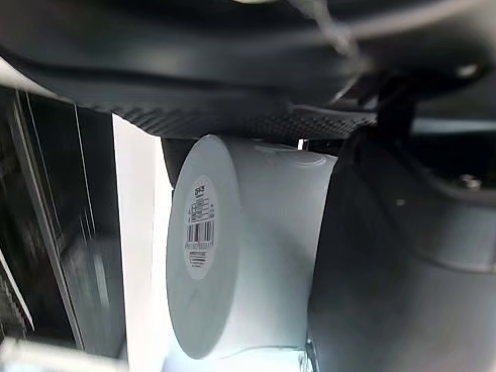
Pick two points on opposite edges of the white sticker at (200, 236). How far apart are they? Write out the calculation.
Real span ~ 2.9 cm
Opposite edges: (198, 279), (205, 175)
Span in the image = sqrt((205 - 198)**2 + (279 - 175)**2) = 104 px
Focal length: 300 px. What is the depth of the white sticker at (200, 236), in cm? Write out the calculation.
Distance = focal length * real span / span in the image = 300 * 2.9 / 104 = 8.4 cm
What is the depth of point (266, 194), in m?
0.07
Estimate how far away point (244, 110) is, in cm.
6.1
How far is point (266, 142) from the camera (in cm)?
9.1
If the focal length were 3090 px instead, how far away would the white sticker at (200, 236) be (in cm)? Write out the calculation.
Distance = focal length * real span / span in the image = 3090 * 2.9 / 104 = 86.2 cm
